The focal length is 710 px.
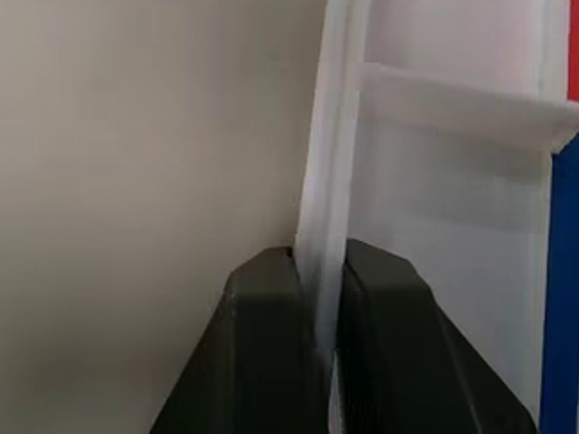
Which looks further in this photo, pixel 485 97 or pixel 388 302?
pixel 485 97

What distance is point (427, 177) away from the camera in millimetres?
110

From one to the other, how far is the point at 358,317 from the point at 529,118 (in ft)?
0.173

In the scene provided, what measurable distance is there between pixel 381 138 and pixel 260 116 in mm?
20

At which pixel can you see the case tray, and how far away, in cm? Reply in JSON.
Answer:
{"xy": [324, 224], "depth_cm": 9.7}

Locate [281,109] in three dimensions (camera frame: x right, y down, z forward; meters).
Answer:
(-0.001, -0.016, 0.104)

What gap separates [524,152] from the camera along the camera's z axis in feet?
0.371

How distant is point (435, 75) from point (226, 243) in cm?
4.0

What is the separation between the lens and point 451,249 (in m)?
0.108

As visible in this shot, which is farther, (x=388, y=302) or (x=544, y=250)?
(x=544, y=250)

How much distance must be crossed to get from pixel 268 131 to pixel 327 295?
2.7 cm

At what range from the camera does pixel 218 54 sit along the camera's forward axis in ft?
0.342

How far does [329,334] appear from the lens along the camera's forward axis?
0.282 ft

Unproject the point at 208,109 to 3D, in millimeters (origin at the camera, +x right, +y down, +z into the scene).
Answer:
(-12, -16, 102)

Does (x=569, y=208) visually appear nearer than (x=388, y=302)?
No

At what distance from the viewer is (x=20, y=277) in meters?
0.092

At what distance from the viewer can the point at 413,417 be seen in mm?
65

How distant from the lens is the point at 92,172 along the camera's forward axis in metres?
0.097
